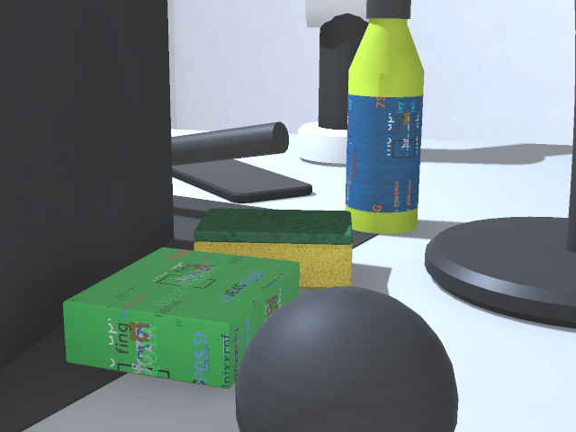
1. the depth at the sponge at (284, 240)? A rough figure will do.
0.44 m from the camera.
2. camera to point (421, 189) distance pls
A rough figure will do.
The depth is 0.71 m.
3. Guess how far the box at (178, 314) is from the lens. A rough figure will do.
The camera is 0.33 m from the box at (178, 314).
